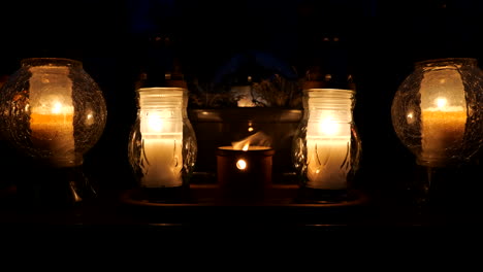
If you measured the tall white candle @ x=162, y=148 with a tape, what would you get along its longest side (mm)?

123 millimetres

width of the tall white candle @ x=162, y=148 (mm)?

61 millimetres

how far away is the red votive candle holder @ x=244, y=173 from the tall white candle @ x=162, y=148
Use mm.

136 millimetres

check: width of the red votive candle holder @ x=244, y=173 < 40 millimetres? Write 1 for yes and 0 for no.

0

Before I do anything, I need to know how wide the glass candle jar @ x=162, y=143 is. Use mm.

107 millimetres

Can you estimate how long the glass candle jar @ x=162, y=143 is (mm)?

182 millimetres

